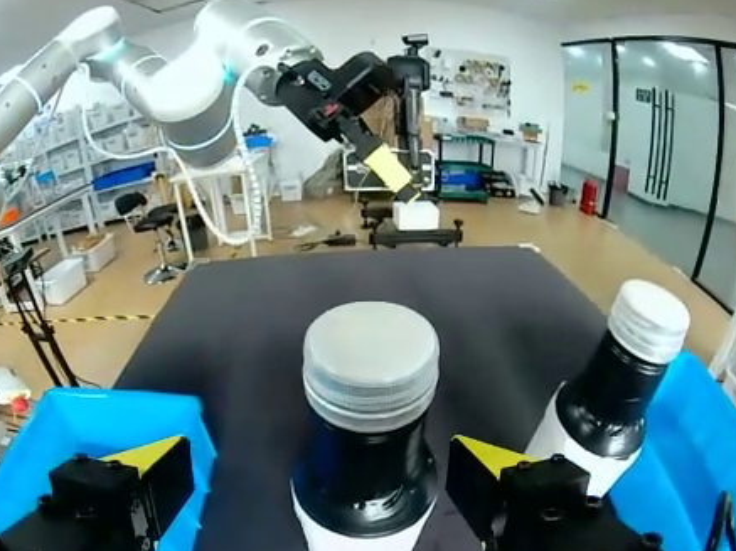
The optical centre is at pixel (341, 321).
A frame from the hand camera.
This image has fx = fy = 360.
What is the position of the bottle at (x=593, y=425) expressed in the camera frame? Axes: x right, y down, z forward. Answer in centimetres.
12.2, 5.1, 13.1
